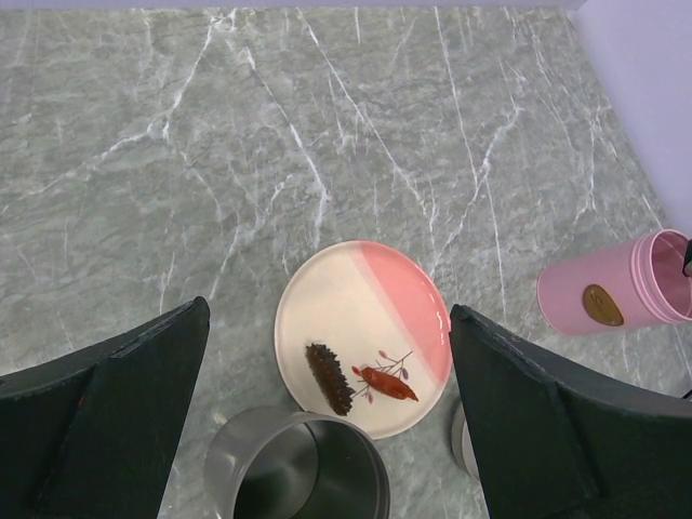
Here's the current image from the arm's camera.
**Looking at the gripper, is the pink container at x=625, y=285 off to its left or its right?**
right

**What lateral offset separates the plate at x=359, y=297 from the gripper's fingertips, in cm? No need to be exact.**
right by 2 centimeters

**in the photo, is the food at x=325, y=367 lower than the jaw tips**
yes

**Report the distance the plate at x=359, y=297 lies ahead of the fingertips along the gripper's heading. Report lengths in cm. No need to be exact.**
~19 centimeters

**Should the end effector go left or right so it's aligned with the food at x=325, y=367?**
left

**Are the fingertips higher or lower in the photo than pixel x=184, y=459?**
higher

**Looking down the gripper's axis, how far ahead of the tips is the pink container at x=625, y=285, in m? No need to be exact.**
~0.20 meters

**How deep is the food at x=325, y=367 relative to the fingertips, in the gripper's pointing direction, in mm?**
~102 millimeters

